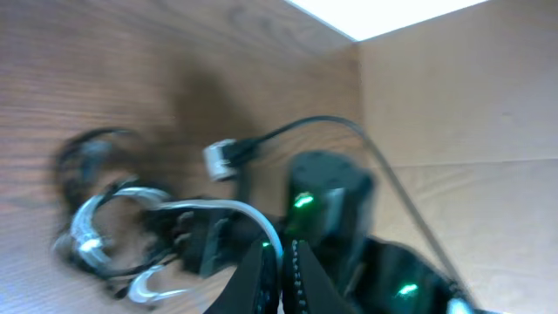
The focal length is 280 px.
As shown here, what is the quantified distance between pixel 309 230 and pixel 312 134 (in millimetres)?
494

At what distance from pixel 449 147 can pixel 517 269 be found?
1.164 ft

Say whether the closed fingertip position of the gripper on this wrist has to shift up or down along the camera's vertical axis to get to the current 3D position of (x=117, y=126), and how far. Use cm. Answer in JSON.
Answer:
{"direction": "up", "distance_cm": 7.0}

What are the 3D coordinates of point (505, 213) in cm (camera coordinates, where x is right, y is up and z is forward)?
(58.4, -14.6, 73.0)

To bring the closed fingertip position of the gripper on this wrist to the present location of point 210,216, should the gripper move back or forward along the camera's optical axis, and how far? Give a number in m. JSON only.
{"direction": "forward", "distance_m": 0.142}

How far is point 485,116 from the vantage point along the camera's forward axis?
2.392 ft

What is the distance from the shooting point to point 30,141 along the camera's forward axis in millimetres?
262

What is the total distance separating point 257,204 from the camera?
0.502 metres

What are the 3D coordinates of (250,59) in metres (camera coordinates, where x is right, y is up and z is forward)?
(-0.055, 0.178, 0.515)

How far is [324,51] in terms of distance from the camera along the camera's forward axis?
75.1 centimetres

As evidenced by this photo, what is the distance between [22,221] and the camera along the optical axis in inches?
10.02

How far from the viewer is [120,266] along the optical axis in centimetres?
31.7

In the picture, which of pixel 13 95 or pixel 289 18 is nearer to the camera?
pixel 13 95

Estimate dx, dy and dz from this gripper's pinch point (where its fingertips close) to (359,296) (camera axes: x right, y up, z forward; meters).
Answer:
(0.060, -0.072, 0.118)

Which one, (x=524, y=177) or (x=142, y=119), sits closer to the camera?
(x=142, y=119)

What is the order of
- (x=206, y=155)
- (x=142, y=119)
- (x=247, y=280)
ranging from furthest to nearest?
(x=206, y=155)
(x=142, y=119)
(x=247, y=280)

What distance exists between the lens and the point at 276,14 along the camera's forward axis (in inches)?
23.22

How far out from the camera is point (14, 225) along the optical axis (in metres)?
0.250

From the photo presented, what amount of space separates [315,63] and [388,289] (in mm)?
594

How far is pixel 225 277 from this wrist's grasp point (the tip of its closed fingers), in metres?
0.381

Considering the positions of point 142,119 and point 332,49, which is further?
point 332,49

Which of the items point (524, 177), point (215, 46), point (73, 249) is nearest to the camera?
point (73, 249)

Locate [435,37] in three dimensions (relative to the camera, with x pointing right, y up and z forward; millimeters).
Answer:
(424, 330, 771)

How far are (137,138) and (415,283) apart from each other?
32.9 centimetres

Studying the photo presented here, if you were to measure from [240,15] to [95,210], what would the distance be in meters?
0.391

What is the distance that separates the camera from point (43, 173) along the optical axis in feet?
0.880

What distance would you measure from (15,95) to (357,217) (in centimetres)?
31.8
